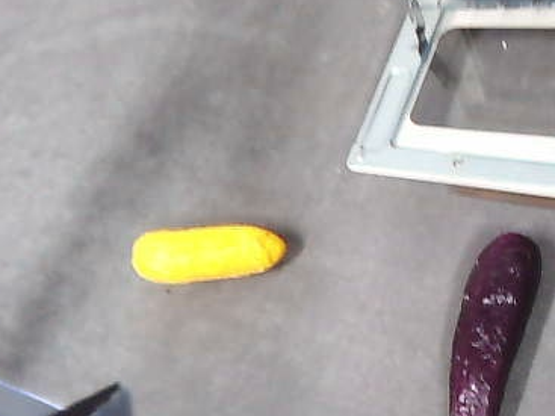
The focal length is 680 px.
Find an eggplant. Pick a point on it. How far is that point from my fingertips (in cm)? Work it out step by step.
Where the fingertips would meet: at (374, 400), depth ≈ 13.4 cm
Eggplant: at (505, 274), depth ≈ 42.6 cm
Ahead = object depth - fingertip depth = 42.6 - 13.4 = 29.2 cm
Right of the fingertips ≈ 8.2 cm
Down from the fingertips ≈ -2.2 cm
Total distance = √(ahead² + right² + down²) = √(29.2² + 8.2² + (-2.2)²) = 30.4 cm
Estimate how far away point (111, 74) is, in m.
0.698
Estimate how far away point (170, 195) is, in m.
0.608
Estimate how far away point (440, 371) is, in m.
0.456
